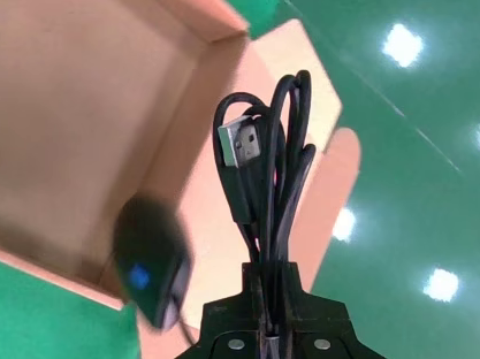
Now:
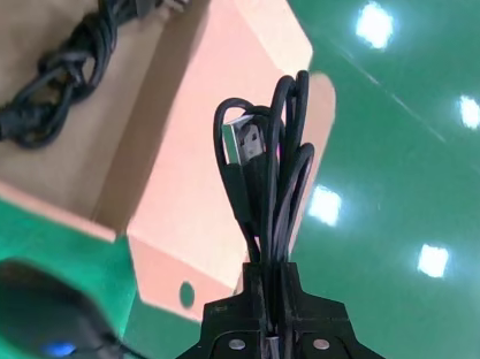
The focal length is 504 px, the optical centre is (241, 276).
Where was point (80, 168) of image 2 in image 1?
[94, 223]
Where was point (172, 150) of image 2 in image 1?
[191, 210]
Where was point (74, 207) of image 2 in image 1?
[80, 269]
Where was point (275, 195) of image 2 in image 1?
moved
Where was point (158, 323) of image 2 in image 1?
out of view
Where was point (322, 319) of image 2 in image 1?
on the gripper
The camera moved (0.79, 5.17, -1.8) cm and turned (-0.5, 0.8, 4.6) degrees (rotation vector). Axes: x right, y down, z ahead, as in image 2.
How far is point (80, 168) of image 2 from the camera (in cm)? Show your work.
In image 1: (94, 223)
Lens distortion: small
With the camera's turn undone = (94, 223) rotated by (0.5, -0.8, -4.6) degrees = (82, 231)
Shift in y = 231 − 168 = 63 px
Pixels from centre = 231 − 276 = -45 px
Depth = (focal length × move down − pixels from centre × move ahead) ÷ shift = (504 × 5.17 − (-45) × (-1.8)) ÷ 63 = (2605.68 − 81) ÷ 63 = 2524.68 ÷ 63 = 40.1 cm
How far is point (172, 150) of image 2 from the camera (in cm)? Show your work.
In image 1: (191, 210)
Lens distortion: small
With the camera's turn undone = (191, 210) rotated by (0.5, -0.8, -4.6) degrees = (179, 210)
Shift in y = 210 − 150 = 60 px
Pixels from centre = 210 − 276 = -66 px
Depth = (focal length × move down − pixels from centre × move ahead) ÷ shift = (504 × 5.17 − (-66) × (-1.8)) ÷ 60 = (2605.68 − 118.8) ÷ 60 = 2486.88 ÷ 60 = 41.4 cm
